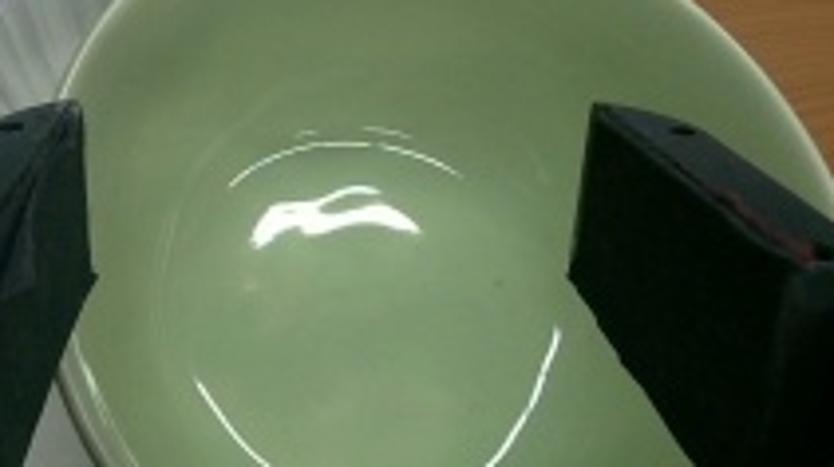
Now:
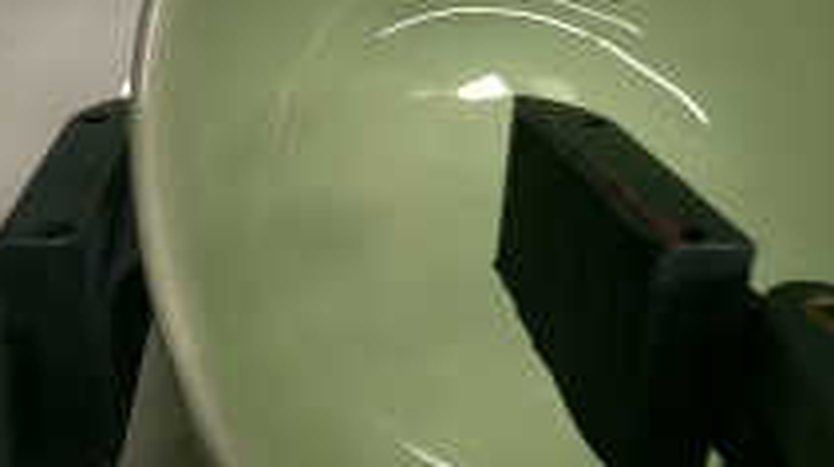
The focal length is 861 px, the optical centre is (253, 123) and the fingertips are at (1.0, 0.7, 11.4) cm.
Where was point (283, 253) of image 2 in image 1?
[179, 344]
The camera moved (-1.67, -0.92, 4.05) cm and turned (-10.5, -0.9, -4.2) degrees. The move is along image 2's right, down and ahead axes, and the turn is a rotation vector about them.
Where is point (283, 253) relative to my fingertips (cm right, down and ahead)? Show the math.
In image 1: (179, 344)
Lens distortion: small
Without the rotation = (179, 344) rotated by (10.5, 0.9, 4.2) degrees = (185, 176)
Shift in x = 185 - 283 = -98 px
Pixels from centre = 185 - 253 = -68 px
Depth = (focal length * move right - pixels from centre * move ahead) / shift = (861 * (-1.67) - (-68) * 4.05) / (-98) = (-1437.87 - (-275.4)) / (-98) = -1162.47 / (-98) = 11.9 cm
Right of the camera = (x - centre x) * depth / focal length = (283 - 253) * 11.9 / 861 = 0.4 cm
Down from the camera = (y - centre y) * depth / focal length = (253 - 123) * 11.9 / 861 = 1.8 cm
From the fingertips = (right, down, depth) - fingertips = (0.4, 1.8, 11.9) - (1.0, 0.7, 11.4) = (-0.6, 1.1, 0.5) cm
Is that point where the fingertips would close? maybe
